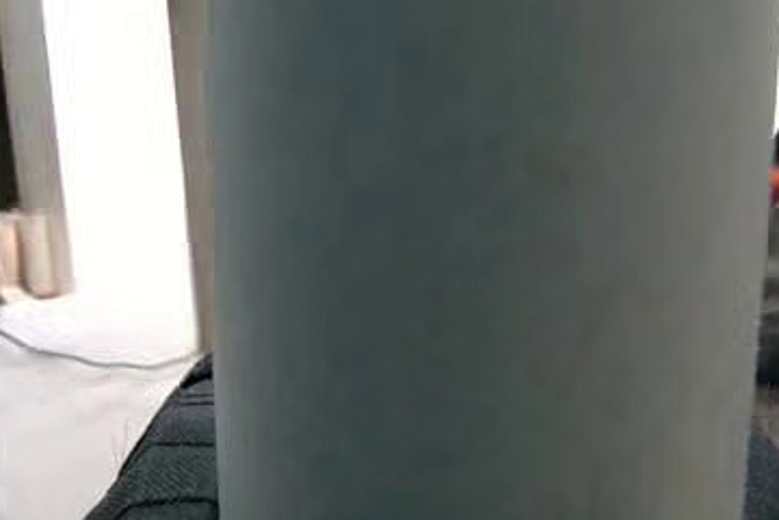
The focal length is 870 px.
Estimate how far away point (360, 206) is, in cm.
5.5
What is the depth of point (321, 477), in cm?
5.6
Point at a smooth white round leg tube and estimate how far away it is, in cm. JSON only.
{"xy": [494, 7], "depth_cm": 5.5}
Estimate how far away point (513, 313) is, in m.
0.054
